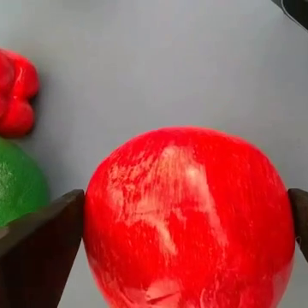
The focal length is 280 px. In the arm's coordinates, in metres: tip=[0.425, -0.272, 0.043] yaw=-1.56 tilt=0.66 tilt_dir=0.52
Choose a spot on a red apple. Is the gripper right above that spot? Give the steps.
Red apple: pixel (188, 217)
Spot straight below the gripper: (185, 204)
Gap right in the picture ~ 0.008 m
Gap up in the picture ~ -0.004 m
Picture right, in the arm's axes = (cos(yaw), sin(yaw)) = (cos(-1.56), sin(-1.56)) = (0.011, -1.000)
Picture up, in the arm's axes = (-sin(yaw), cos(yaw)) = (1.000, 0.011)
Move = gap right * picture right + gap up * picture up = 0.008 * (0.011, -1.000) + (-0.004) * (1.000, 0.011) = (-0.004, -0.008) m
New position = tip + move = (0.425, -0.272) + (-0.004, -0.008) = (0.421, -0.280) m
Length of the move = sqrt((-0.004)**2 + (-0.008)**2) = 0.009 m
Lined up (within 0.02 m)? 0.009 < 0.02, so yes
